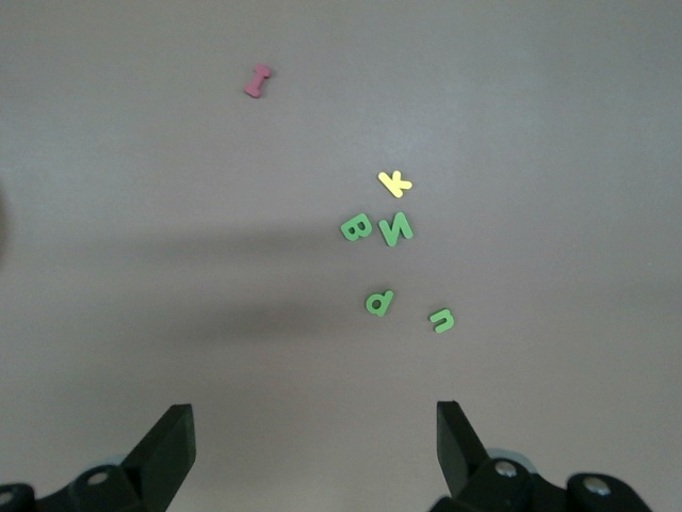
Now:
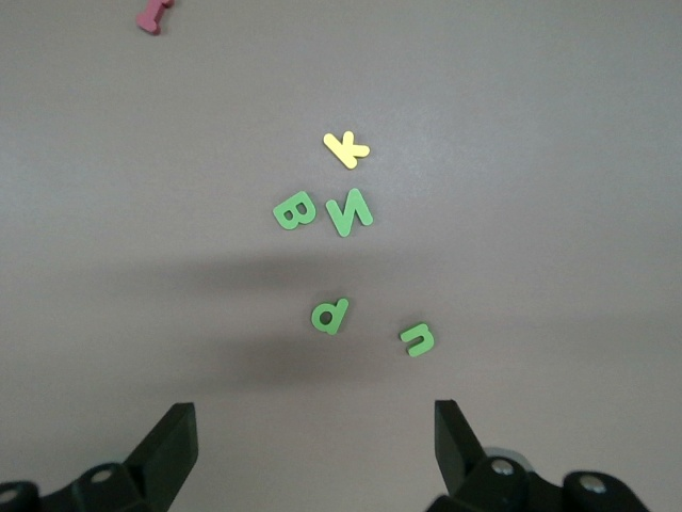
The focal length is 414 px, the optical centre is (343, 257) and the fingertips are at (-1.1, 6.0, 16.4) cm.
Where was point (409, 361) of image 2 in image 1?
[435, 335]
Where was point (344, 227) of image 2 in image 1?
[392, 239]
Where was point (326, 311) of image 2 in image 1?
[377, 299]
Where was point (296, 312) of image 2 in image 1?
[354, 299]
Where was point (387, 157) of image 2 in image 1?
[424, 189]
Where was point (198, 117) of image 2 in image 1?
[286, 158]
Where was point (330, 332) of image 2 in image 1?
[379, 314]
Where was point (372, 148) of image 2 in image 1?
[414, 183]
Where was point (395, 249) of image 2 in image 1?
[428, 255]
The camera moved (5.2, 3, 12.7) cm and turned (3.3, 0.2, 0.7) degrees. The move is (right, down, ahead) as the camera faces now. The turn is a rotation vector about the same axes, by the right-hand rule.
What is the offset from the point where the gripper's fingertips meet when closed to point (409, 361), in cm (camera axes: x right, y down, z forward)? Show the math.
Same point in image 1: (435, 335)
Lens distortion: small
Corrected for the turn = (435, 335) rotated by (-3.3, -0.2, -0.7) degrees = (436, 359)
Disparity in x = 436 − 409 = 27 px
Pixels from centre = 436 − 343 = 93 px
Depth = (focal length × move right − pixels from centre × move ahead) ÷ disparity = (414 × 5.2 − 93 × 12.7) ÷ 27 = (2152.8 − 1181.1) ÷ 27 = 971.7 ÷ 27 = 36.0 cm
Right of the camera = (x − centre x) × depth ÷ focal length = (409 − 343) × 36.0 ÷ 414 = 5.7 cm
Down from the camera = (y − centre y) × depth ÷ focal length = (361 − 257) × 36.0 ÷ 414 = 9.0 cm
Offset = (right, down, depth) − fingertips = (5.7, 9.0, 36.0) − (-1.1, 6.0, 16.4) = (6.8, 3.0, 19.6) cm
Between the fingers? no
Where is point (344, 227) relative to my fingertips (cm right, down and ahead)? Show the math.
Same point in image 1: (392, 239)
Lens distortion: small
Corrected for the turn = (392, 239) rotated by (-3.3, -0.2, -0.7) degrees = (390, 262)
Disparity in x = 390 − 344 = 46 px
Pixels from centre = 390 − 343 = 47 px
Depth = (focal length × move right − pixels from centre × move ahead) ÷ disparity = (414 × 5.2 − 47 × 12.7) ÷ 46 = (2152.8 − 596.9) ÷ 46 = 1555.9 ÷ 46 = 33.8 cm
Right of the camera = (x − centre x) × depth ÷ focal length = (344 − 343) × 33.8 ÷ 414 = 0.1 cm
Down from the camera = (y − centre y) × depth ÷ focal length = (227 − 257) × 33.8 ÷ 414 = -2.4 cm
Offset = (right, down, depth) − fingertips = (0.1, -2.4, 33.8) − (-1.1, 6.0, 16.4) = (1.2, -8.4, 17.4) cm
Between the fingers? no
